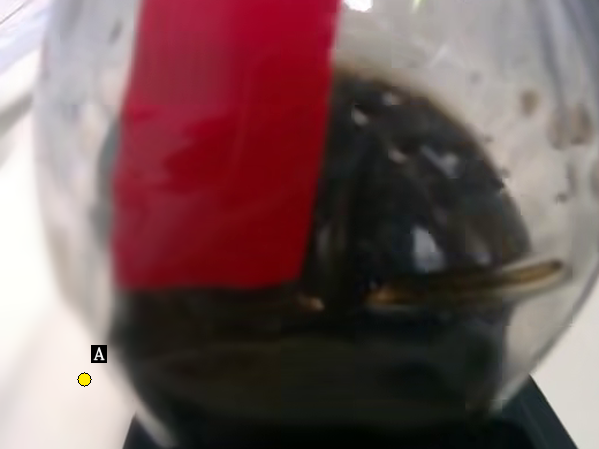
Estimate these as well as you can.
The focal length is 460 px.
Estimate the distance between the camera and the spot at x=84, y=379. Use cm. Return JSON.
{"answer_cm": 14.2}

